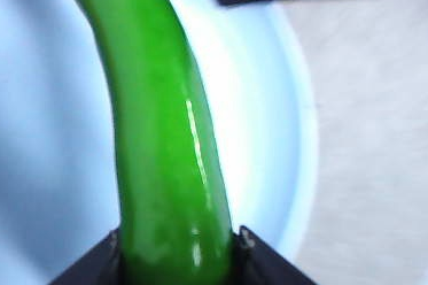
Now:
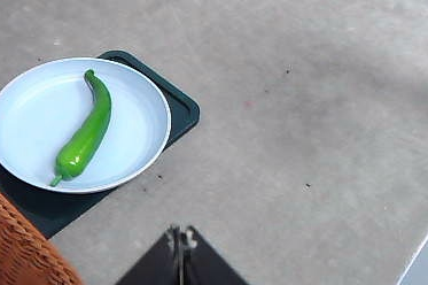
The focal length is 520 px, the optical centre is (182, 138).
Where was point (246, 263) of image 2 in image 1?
hidden
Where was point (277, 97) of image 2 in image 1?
out of view
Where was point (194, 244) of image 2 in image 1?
on the gripper
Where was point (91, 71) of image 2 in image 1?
out of view
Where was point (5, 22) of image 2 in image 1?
out of view
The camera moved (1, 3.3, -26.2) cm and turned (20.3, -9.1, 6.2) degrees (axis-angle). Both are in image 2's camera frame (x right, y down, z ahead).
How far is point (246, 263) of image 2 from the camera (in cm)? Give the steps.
In image 1: hidden, so can't triangulate
Depth ≈ 51.8 cm
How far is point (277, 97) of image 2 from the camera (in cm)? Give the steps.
In image 1: out of view, so can't triangulate
Depth ≈ 67.7 cm
